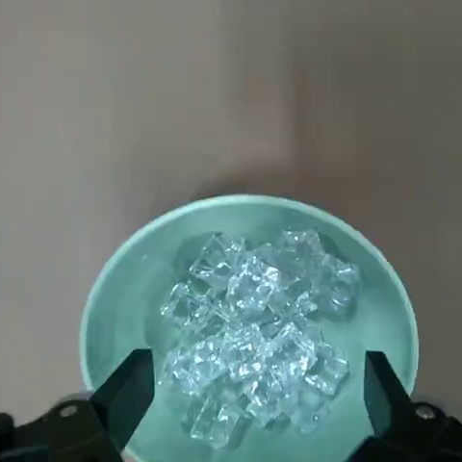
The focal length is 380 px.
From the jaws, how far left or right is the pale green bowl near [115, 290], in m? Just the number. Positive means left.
0.058
